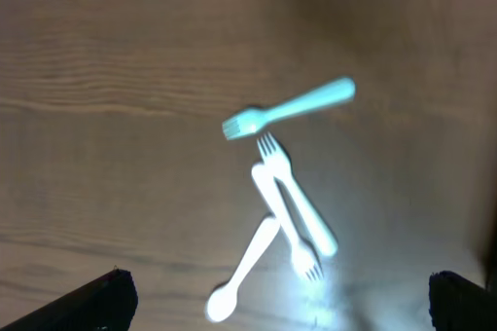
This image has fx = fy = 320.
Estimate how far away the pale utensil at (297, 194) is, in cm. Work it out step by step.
Real size ~ 16.2 cm
Opposite edges: (262, 137), (334, 253)
Apparent size = sqrt((334 - 262)**2 + (253 - 137)**2) = 137 px
Distance = focal length * real size / apparent size = 320 * 16.2 / 137 = 37.8 cm
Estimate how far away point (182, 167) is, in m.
0.397
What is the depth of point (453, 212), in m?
0.348
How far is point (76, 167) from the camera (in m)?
0.424
